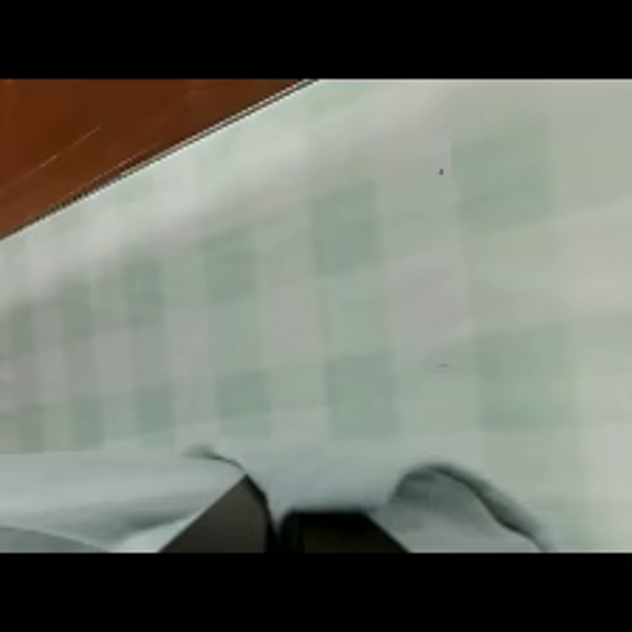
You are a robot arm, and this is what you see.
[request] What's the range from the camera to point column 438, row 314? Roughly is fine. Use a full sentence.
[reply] Point column 438, row 314 appears at a camera distance of 28 centimetres.
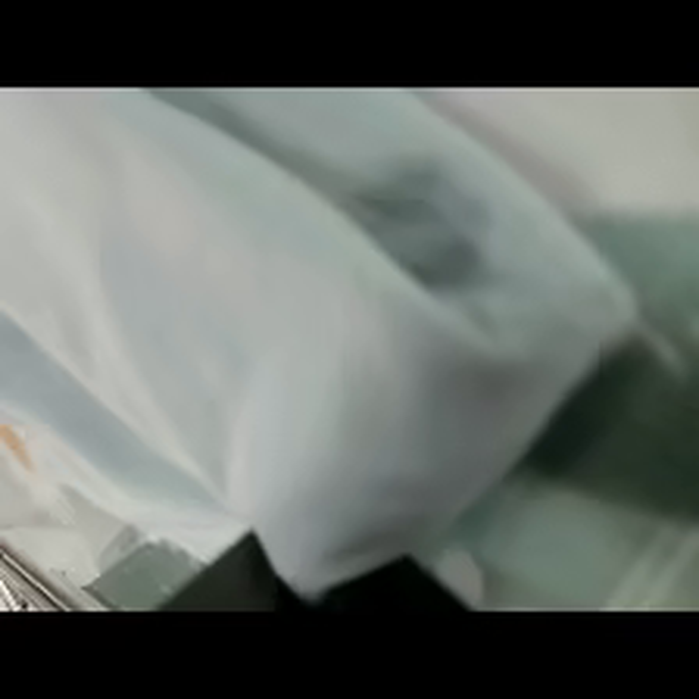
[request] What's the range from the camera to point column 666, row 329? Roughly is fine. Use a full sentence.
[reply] Point column 666, row 329 appears at a camera distance of 11 centimetres.
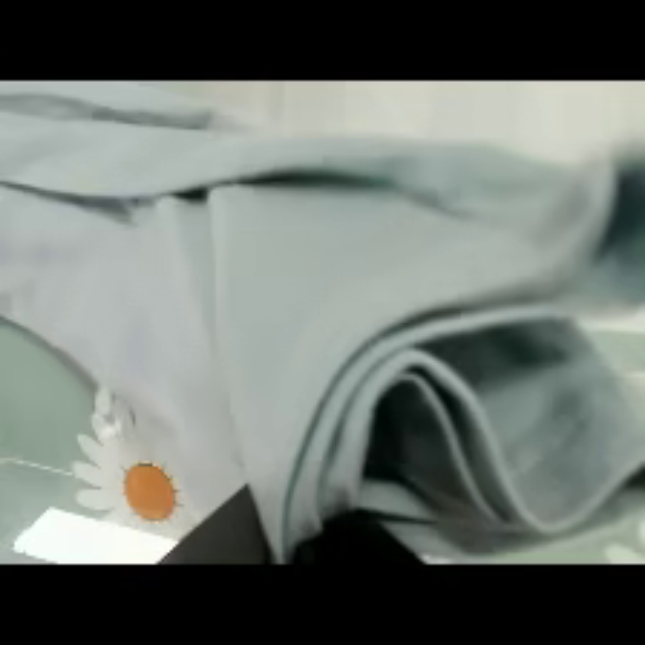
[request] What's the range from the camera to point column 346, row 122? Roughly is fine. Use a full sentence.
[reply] Point column 346, row 122 appears at a camera distance of 34 centimetres.
